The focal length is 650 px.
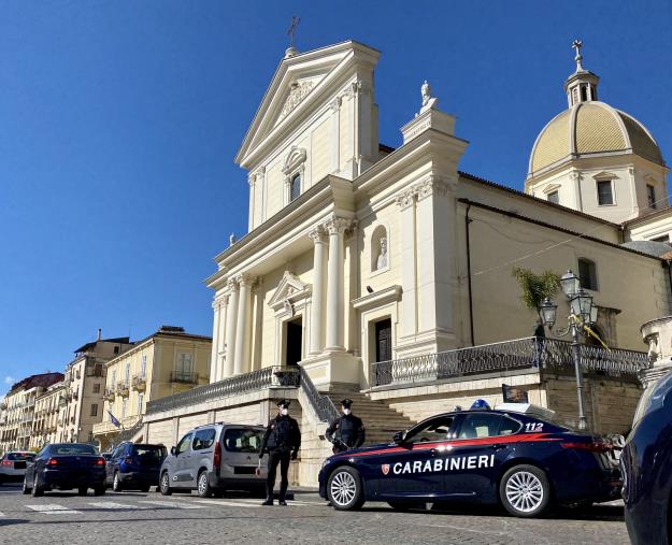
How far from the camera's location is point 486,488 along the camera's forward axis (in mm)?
8266

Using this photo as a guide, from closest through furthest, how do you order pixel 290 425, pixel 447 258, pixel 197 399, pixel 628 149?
pixel 290 425
pixel 447 258
pixel 197 399
pixel 628 149

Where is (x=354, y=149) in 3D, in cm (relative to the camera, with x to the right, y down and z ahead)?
(75, -503, 2652)

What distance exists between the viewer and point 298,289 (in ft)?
93.2

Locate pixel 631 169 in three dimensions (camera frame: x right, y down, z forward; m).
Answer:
(18.09, -6.31, 39.53)

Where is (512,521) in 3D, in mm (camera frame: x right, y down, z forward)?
(2071, 2930, 7590)

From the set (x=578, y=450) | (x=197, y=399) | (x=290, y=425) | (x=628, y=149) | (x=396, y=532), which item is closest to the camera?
(x=396, y=532)

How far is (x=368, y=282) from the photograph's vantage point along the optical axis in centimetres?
2439

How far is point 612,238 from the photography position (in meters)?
34.7

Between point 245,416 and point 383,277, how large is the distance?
6.99 m

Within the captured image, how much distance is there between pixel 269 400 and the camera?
19906 millimetres

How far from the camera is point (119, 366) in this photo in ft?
195

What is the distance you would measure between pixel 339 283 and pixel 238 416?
20.6 feet

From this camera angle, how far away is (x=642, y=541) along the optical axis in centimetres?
302

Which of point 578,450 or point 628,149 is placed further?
point 628,149

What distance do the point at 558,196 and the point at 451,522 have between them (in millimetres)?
36610

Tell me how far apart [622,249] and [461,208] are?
1034 cm

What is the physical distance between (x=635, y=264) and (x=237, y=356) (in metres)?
19.1

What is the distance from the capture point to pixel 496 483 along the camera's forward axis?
324 inches

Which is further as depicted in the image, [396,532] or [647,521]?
[396,532]

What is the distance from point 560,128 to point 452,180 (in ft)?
79.6

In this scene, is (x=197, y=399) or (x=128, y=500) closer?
(x=128, y=500)

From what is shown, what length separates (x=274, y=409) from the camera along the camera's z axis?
19922 mm
